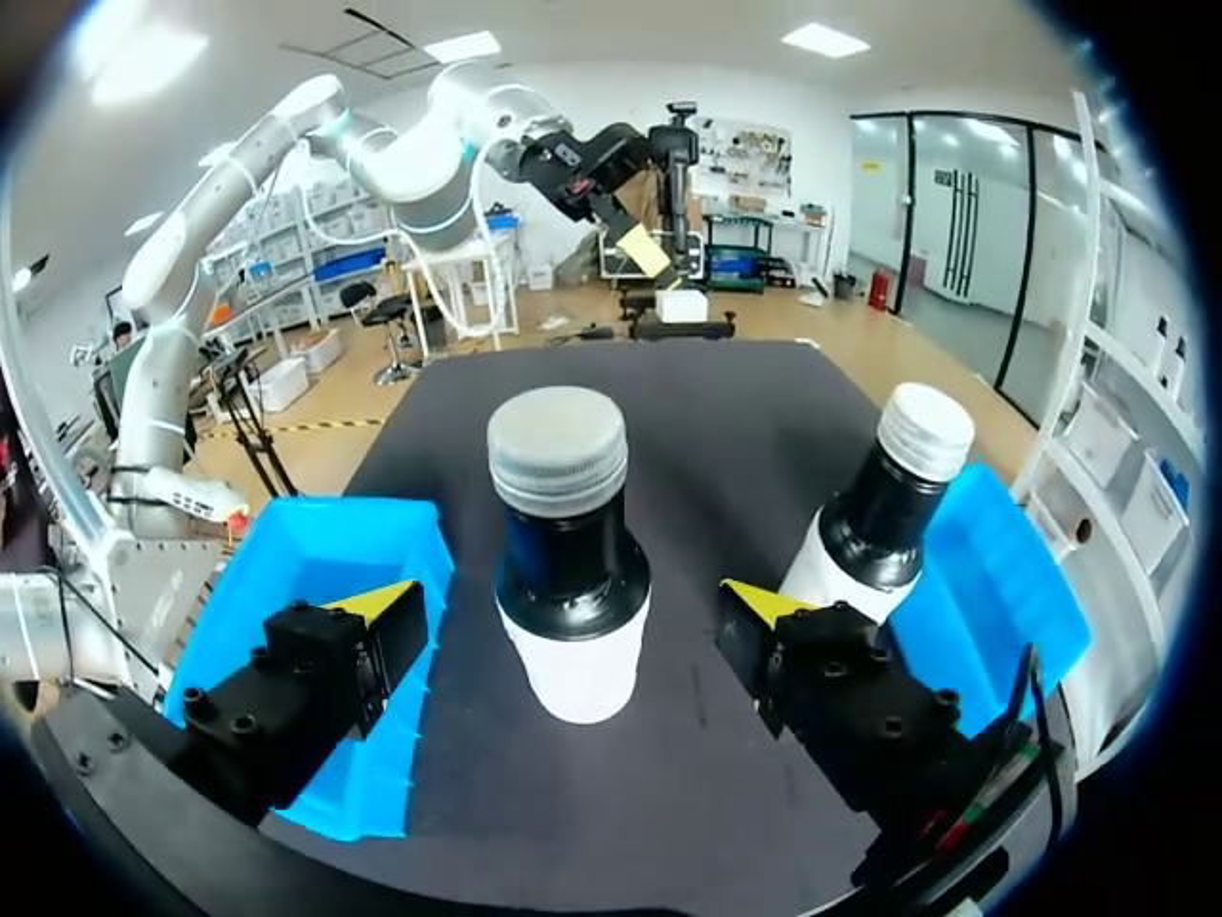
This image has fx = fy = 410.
- Output the position of the bottle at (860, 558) relative to the camera: x, y, z in cm, axes x right, y forward, z up.
= 11.1, 13.4, -4.6
